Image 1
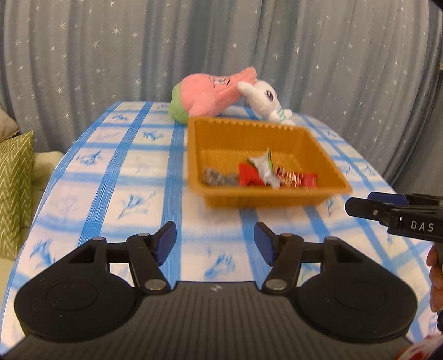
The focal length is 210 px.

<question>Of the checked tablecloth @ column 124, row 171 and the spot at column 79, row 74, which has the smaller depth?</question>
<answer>the checked tablecloth @ column 124, row 171</answer>
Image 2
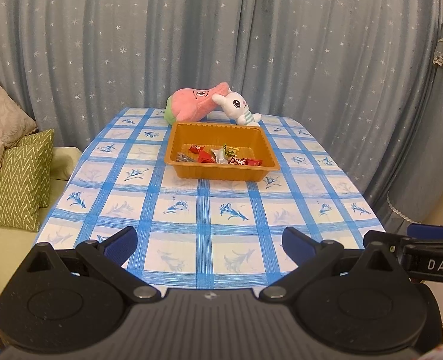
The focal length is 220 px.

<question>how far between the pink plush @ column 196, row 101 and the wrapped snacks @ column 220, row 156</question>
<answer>about 0.256 meters</answer>
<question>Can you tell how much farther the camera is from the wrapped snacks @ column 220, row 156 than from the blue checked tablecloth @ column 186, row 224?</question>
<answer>about 0.161 meters</answer>
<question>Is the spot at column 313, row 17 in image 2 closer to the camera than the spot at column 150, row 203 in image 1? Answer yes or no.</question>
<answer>no</answer>
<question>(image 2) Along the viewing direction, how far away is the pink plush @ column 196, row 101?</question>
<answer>about 0.718 meters</answer>
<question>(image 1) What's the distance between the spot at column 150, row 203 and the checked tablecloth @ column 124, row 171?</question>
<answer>about 0.095 meters</answer>
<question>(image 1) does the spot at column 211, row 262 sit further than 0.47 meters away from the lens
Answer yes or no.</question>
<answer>no</answer>
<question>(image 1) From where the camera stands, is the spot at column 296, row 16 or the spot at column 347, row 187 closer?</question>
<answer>the spot at column 347, row 187</answer>
